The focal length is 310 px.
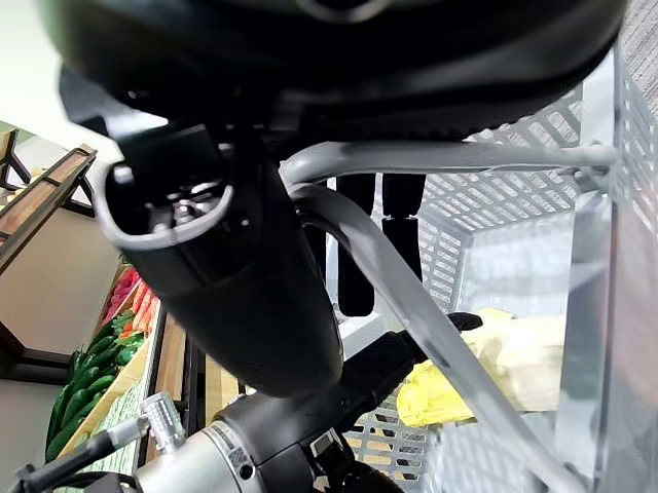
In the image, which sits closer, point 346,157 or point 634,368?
point 346,157

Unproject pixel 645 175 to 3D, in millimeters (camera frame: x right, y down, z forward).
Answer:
(191, -48, 184)

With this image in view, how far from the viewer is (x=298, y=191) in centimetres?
8.9

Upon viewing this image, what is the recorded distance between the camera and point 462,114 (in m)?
0.061

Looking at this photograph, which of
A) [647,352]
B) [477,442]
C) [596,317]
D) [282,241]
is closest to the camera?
[282,241]

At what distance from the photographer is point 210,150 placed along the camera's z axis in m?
0.053

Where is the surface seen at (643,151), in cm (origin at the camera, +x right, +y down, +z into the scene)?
(19.2, -6.4, 18.7)

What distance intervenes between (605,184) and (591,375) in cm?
8.8

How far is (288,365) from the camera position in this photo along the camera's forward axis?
79mm

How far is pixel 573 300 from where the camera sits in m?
0.142

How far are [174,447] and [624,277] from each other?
0.236m

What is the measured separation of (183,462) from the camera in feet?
0.497

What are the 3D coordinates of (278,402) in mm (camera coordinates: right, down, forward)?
(-27, 80, 169)

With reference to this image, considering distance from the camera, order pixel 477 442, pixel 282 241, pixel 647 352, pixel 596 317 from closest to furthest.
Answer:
1. pixel 282 241
2. pixel 596 317
3. pixel 647 352
4. pixel 477 442

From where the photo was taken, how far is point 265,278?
0.062 m

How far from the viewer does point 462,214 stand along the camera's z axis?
36.3 centimetres

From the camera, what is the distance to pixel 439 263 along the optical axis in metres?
0.379

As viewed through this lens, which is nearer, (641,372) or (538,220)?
(641,372)

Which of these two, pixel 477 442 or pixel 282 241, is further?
pixel 477 442

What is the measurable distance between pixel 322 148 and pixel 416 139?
0.023 meters

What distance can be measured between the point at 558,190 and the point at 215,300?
37.6 cm

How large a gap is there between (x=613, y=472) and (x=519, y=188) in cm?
25.9

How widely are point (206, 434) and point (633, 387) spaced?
0.717ft
